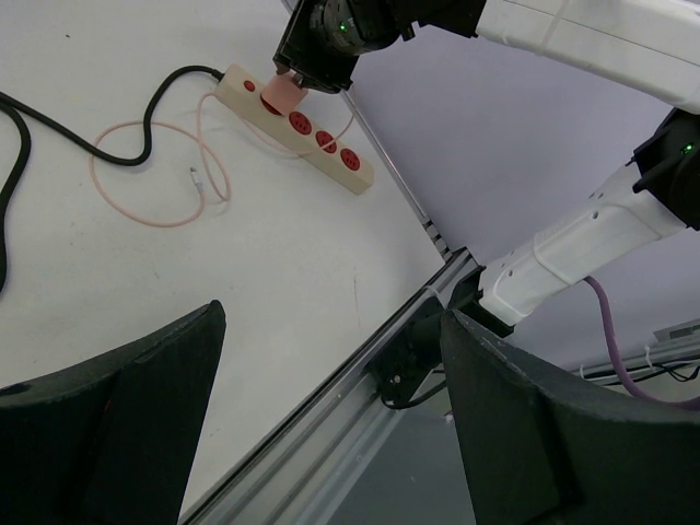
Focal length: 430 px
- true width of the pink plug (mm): 49
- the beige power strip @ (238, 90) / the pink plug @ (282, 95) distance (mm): 54
